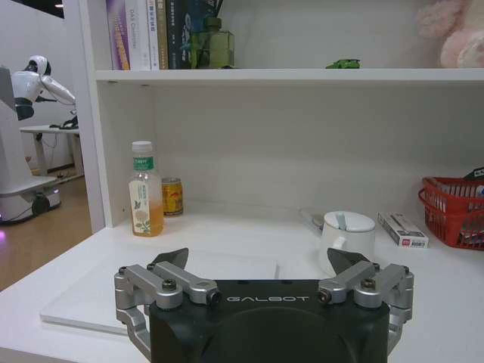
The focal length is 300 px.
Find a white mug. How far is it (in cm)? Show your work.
Position in the image: (348, 235)
Opposite edges: (321, 241), (375, 242)
Size in pixels = √((375 - 321)² + (242 - 241)²) = 54 px
Physical size ≈ 8.6 cm
Depth = focal length · physical size / size in pixels = 300 · 8.6 / 54 = 47.8 cm
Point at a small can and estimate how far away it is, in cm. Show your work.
Position in the image: (172, 197)
Opposite edges: (171, 178), (173, 215)
Size in pixels = √((173 - 171)² + (215 - 178)²) = 37 px
Physical size ≈ 9.4 cm
Depth = focal length · physical size / size in pixels = 300 · 9.4 / 37 = 76.2 cm
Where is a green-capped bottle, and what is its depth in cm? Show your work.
Position in the image: (145, 190)
Opposite edges: (141, 140), (149, 236)
Size in pixels = √((149 - 141)² + (236 - 140)²) = 96 px
Physical size ≈ 20.6 cm
Depth = focal length · physical size / size in pixels = 300 · 20.6 / 96 = 64.4 cm
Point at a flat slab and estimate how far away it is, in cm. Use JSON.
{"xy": [102, 294], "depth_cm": 43.4}
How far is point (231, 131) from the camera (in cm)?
81.9
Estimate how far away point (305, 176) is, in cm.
81.0
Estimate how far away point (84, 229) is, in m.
2.44
